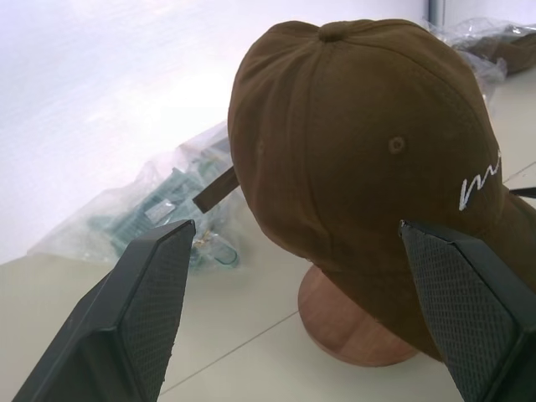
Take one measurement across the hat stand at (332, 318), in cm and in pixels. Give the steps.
Actual span ≈ 11.0 cm
Edge pixels: (299, 291), (387, 364)
Span in pixels = √((387 − 299)² + (364 − 291)²) = 114 px
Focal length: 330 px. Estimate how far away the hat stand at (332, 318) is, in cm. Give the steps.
Distance from the camera = focal length × actual span ÷ span in pixels = 330 × 11.0 ÷ 114 = 31.8 cm
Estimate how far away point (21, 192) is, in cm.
58.4
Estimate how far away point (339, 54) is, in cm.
14.2
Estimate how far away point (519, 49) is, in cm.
57.1
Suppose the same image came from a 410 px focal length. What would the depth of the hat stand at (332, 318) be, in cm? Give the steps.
Distance from the camera = focal length × actual span ÷ span in pixels = 410 × 11.0 ÷ 114 = 39.6 cm
